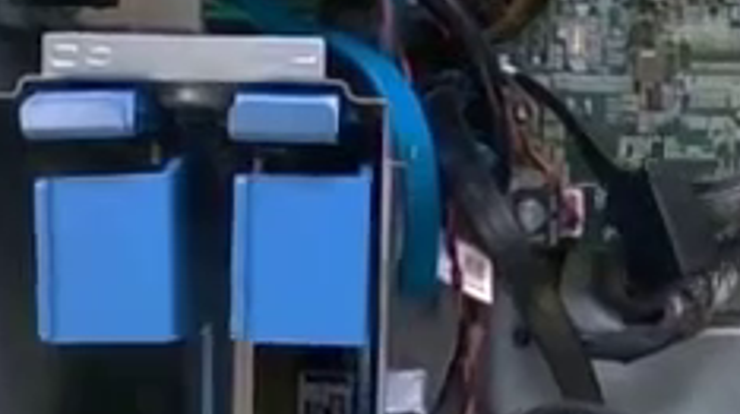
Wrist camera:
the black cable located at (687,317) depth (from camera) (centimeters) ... 31.9
